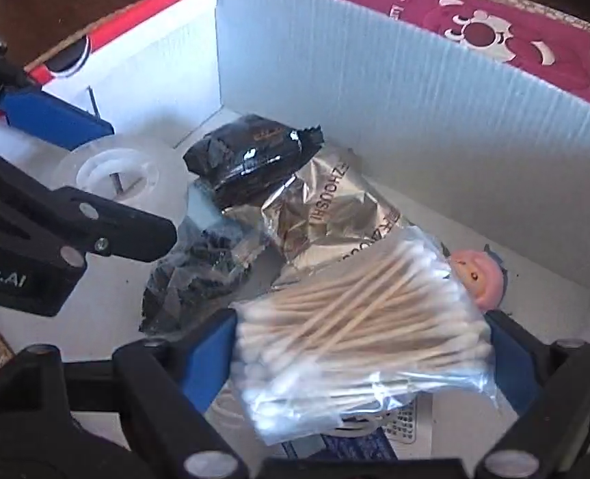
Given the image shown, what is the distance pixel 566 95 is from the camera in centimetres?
19.2

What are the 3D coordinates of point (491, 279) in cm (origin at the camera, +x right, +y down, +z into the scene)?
(9.1, 2.0, 22.6)

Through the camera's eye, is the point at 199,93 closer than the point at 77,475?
No

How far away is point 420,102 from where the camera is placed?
0.25m

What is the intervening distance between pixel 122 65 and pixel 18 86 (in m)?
0.08

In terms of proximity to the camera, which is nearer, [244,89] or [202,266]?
[202,266]

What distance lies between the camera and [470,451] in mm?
210

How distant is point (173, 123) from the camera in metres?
0.31

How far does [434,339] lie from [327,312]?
3.0 centimetres

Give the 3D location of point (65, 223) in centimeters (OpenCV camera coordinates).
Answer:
(-6.4, -0.4, 13.2)

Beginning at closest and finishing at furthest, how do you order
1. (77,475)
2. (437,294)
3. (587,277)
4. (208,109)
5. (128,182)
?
(77,475) < (437,294) < (128,182) < (587,277) < (208,109)

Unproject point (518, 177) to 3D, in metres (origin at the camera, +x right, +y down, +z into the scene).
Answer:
(0.112, -0.031, 0.238)

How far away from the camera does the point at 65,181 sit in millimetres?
193

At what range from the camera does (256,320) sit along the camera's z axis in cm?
13.6

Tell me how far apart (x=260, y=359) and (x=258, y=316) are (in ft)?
0.05

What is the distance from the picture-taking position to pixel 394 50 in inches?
9.27

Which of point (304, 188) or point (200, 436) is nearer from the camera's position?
point (200, 436)

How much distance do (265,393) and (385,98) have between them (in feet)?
0.61

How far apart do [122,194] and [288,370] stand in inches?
4.61

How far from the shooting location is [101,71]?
238mm

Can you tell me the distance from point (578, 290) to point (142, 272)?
0.24 meters

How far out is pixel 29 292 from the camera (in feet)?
0.37

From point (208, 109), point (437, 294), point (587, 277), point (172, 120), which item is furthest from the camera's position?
point (208, 109)
